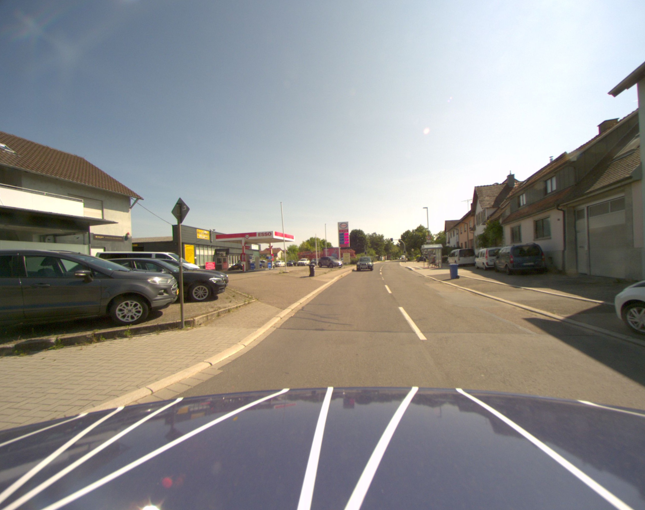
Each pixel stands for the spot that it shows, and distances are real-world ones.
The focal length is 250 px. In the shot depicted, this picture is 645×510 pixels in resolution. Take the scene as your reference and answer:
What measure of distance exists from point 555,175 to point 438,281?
34.8 feet

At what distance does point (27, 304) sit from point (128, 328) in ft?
5.10

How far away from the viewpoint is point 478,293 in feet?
30.0

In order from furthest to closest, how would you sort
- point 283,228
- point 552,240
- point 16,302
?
1. point 283,228
2. point 552,240
3. point 16,302

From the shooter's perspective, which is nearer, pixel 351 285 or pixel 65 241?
pixel 351 285

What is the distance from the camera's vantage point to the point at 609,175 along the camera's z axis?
982 centimetres

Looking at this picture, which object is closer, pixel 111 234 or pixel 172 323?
pixel 172 323

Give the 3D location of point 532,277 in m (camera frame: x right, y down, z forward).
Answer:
(9.94, 1.06, 11.46)

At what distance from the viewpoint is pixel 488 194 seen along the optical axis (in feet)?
90.3

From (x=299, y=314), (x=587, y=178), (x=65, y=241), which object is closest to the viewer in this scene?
(x=299, y=314)

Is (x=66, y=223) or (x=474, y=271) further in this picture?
(x=474, y=271)

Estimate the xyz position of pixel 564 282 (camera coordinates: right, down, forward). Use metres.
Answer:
(9.40, 1.08, 9.36)

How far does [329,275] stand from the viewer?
68.0 feet

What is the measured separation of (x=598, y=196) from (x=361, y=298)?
39.6 feet

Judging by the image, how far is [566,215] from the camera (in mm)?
12977

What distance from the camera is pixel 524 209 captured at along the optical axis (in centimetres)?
1738

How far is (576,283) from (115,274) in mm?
14338

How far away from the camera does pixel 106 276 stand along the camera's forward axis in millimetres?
5367

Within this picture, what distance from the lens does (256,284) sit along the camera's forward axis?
1528 centimetres

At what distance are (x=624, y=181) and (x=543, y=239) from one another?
22.6 ft

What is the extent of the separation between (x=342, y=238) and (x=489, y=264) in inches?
954

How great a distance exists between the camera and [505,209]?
21796 mm

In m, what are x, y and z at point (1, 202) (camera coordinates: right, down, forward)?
(-13.14, -2.13, 10.83)
